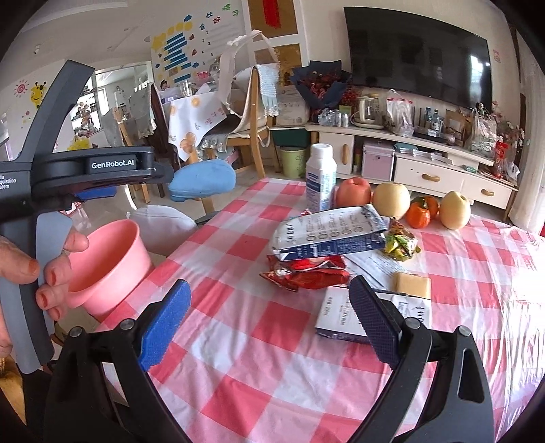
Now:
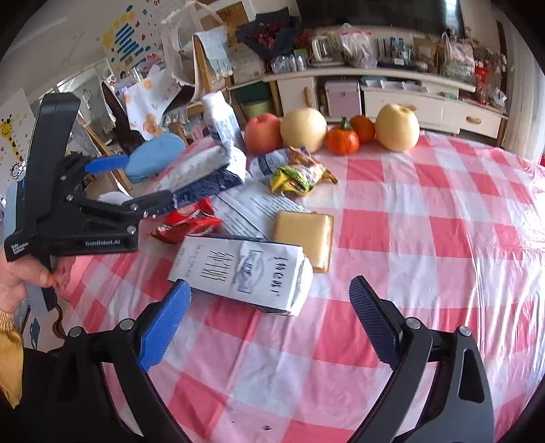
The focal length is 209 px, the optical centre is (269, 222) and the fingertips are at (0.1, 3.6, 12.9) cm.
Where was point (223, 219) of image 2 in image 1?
[350, 272]
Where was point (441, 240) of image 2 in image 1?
[485, 297]
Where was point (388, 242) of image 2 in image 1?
[457, 298]
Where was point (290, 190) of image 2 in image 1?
[399, 255]
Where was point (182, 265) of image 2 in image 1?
[333, 314]
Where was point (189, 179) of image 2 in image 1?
[337, 232]
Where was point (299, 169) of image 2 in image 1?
[407, 239]
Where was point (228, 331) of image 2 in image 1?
[366, 369]
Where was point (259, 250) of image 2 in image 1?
[406, 302]
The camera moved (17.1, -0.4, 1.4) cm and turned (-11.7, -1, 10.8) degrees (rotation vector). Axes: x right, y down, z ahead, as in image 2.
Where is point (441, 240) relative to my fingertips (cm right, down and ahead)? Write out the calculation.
Match in image 1: (485, 297)
Lens distortion: too large to triangulate
Estimated depth ≈ 17.1 cm
Right of the camera ≈ 19.0 cm
Down from the camera ≈ 2.0 cm
Offset = (right, down, depth) − fingertips = (19.0, 2.0, 17.1) − (0.1, 3.6, 12.9) = (18.9, -1.6, 4.2) cm
Between the fingers? no
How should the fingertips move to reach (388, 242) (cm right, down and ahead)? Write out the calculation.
Match in image 1: (457, 298)
Lens distortion: too large to triangulate
Estimated depth ≈ 19.3 cm
Right of the camera ≈ 12.5 cm
Down from the camera ≈ 2.1 cm
Offset = (right, down, depth) − fingertips = (12.5, 2.1, 19.3) − (0.1, 3.6, 12.9) = (12.4, -1.5, 6.4) cm
Between the fingers? no
